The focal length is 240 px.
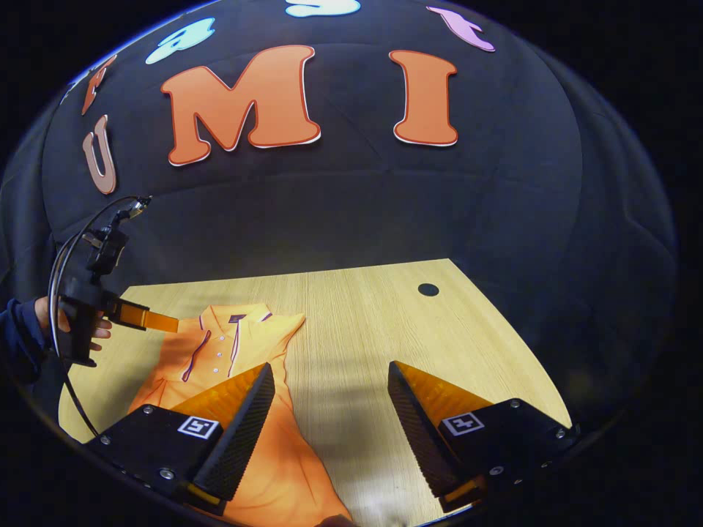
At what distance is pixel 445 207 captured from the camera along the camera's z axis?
0.547 metres

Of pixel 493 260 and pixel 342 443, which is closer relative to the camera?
pixel 342 443

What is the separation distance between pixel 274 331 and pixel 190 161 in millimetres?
453

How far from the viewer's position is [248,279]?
0.604 m

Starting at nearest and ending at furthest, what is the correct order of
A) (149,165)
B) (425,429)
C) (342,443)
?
(425,429)
(342,443)
(149,165)

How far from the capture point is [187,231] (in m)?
0.483

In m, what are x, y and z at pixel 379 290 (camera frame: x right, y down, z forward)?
(0.068, 0.074, 0.557)

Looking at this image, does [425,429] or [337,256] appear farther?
[337,256]

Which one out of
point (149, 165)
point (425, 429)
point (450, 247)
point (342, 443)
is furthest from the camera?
point (450, 247)

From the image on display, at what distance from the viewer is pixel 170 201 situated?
0.424 meters

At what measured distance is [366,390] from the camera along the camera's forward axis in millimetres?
318

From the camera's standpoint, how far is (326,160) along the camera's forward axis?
438 mm

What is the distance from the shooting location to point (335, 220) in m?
0.533

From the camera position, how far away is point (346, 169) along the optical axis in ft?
1.498

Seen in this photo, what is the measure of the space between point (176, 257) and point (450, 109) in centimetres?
81.5

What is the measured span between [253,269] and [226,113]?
45.1 cm

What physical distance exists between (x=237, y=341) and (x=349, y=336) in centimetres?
21.7

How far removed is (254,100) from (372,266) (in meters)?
0.543

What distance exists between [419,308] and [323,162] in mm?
405

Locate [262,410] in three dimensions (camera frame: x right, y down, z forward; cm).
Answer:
(-4.8, 9.6, 10.3)

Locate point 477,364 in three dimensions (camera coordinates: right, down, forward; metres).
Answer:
(0.234, 0.200, 0.343)

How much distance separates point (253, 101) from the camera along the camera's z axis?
0.322 m
